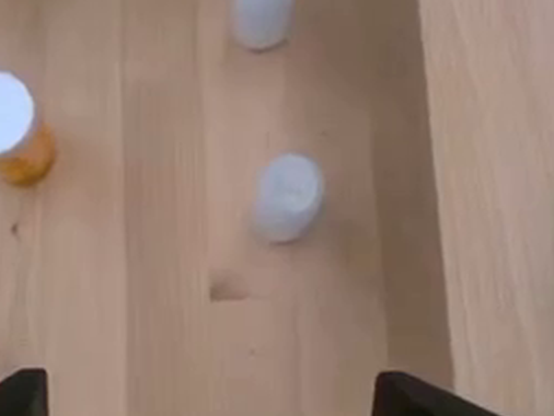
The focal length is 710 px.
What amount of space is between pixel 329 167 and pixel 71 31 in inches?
6.87

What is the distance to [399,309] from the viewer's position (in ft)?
1.322

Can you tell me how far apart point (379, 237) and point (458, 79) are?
0.486 ft

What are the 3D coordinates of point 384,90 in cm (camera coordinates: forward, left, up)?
(43.5, -5.9, 6.6)

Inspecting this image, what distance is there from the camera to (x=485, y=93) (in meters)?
0.277

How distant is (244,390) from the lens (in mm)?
384

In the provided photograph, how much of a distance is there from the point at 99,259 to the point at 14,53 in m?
0.139

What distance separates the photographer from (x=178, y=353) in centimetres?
38.6

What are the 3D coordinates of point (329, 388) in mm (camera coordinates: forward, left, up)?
(389, -27, -98)

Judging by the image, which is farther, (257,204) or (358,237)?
(358,237)

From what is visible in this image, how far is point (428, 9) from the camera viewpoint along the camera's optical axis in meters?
0.284

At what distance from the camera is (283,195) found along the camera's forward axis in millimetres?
351

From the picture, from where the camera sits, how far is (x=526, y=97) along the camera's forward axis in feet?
0.913

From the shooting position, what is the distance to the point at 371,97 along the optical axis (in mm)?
433

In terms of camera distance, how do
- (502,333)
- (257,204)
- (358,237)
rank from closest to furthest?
(502,333) → (257,204) → (358,237)

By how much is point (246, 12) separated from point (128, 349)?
19.5 centimetres

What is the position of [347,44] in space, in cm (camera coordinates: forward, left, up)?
(44.0, -3.8, 9.4)

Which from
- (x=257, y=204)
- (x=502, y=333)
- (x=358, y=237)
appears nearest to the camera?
(x=502, y=333)

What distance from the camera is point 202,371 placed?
15.14 inches

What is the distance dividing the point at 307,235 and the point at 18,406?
1.084 feet

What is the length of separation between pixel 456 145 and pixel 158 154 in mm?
193

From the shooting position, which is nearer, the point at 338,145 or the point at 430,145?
the point at 430,145

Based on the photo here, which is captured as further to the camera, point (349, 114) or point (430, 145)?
point (349, 114)
